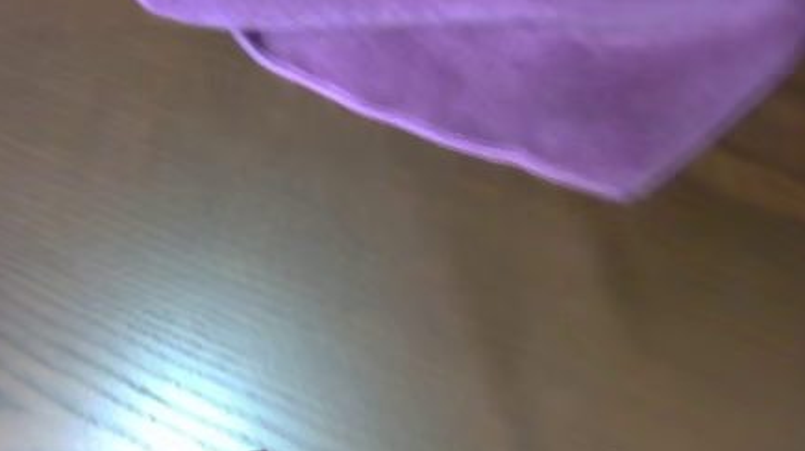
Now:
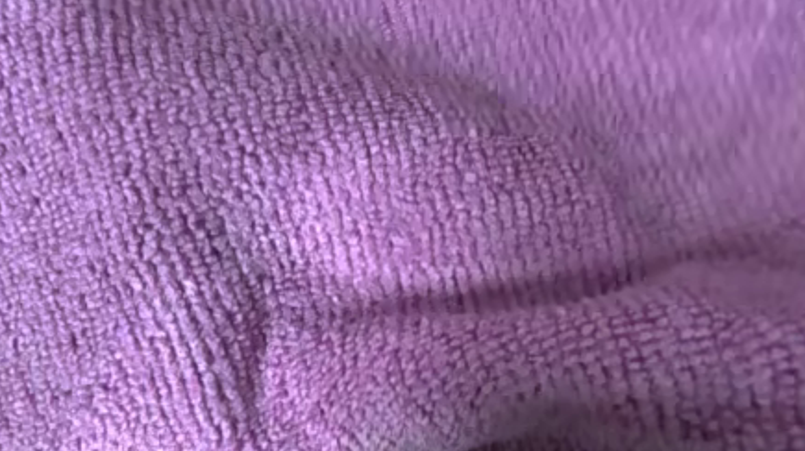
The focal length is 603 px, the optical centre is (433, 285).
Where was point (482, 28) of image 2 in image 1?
out of view
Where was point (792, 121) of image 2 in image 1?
out of view
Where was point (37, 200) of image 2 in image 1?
out of view
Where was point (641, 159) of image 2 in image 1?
out of view
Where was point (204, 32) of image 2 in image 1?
out of view
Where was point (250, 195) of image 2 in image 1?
out of view
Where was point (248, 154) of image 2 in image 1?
out of view
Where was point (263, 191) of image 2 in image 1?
out of view
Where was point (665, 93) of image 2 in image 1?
out of view
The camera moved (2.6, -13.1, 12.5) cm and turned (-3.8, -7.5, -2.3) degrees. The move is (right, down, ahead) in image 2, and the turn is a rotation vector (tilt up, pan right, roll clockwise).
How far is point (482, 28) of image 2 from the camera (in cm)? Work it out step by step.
Same point in image 1: out of view, so can't triangulate
Estimated depth ~ 9.7 cm
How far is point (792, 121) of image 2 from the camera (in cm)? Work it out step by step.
Same point in image 1: out of view, so can't triangulate
Estimated depth ~ 9.1 cm
